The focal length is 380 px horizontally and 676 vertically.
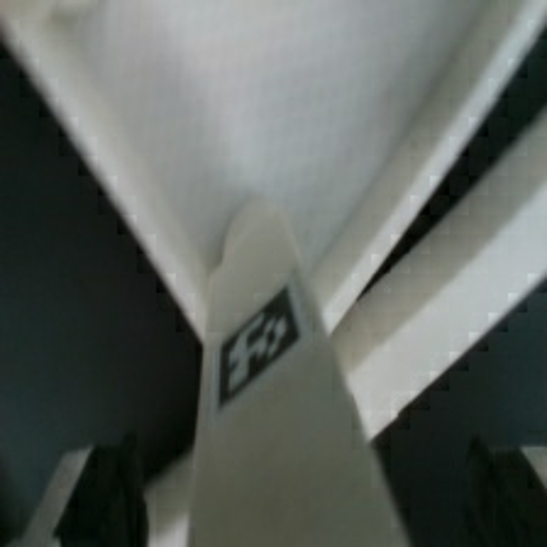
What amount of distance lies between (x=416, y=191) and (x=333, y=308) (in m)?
0.047

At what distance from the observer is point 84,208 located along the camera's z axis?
16.4 cm

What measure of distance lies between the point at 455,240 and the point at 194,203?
0.113 m

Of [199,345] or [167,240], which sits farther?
[199,345]

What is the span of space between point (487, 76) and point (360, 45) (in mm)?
58

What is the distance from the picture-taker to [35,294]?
16.9 cm

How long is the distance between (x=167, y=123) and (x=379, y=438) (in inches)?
5.41

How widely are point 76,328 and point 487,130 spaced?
0.191 meters

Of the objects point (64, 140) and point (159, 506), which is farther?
point (159, 506)

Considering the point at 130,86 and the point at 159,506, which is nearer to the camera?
the point at 130,86

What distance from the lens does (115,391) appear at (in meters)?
0.182

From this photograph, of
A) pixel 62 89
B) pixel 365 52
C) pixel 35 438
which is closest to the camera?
pixel 62 89

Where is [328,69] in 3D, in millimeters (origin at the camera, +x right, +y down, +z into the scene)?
(21, -47, 162)

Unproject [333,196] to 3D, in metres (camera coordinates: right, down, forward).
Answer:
(0.025, -0.018, 0.173)

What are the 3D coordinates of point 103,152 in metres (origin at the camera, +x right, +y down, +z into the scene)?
(-0.067, -0.025, 0.149)

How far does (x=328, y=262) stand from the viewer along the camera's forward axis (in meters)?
0.177

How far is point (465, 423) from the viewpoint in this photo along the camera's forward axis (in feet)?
0.685

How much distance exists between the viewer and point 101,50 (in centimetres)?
15.1

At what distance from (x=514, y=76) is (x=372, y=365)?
0.096 meters

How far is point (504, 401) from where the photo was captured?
8.23 inches

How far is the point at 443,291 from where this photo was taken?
6.28 inches

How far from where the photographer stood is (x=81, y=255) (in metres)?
0.168

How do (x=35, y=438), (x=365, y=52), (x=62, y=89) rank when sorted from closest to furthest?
(x=62, y=89), (x=365, y=52), (x=35, y=438)
